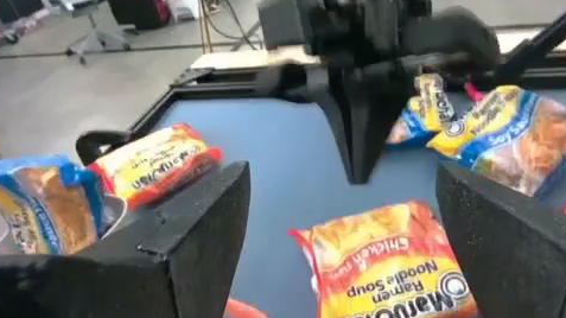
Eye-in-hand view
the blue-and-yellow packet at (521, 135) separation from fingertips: 12.2 inches
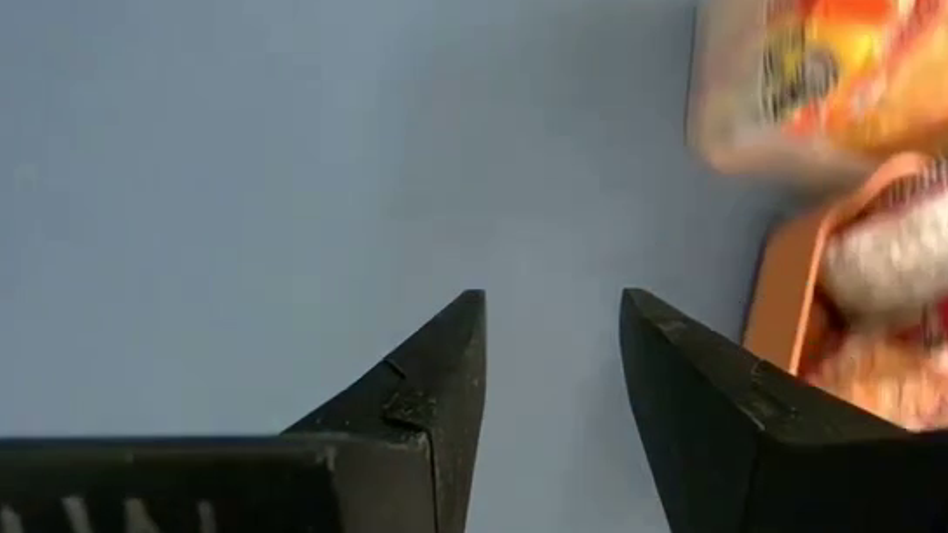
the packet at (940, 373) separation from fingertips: 8.2 inches
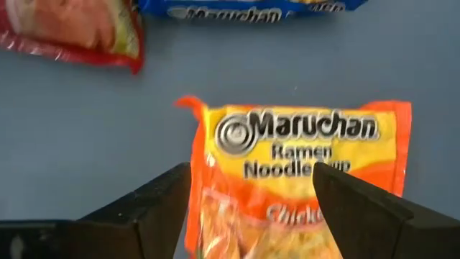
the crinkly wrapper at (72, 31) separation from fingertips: 4.5 inches
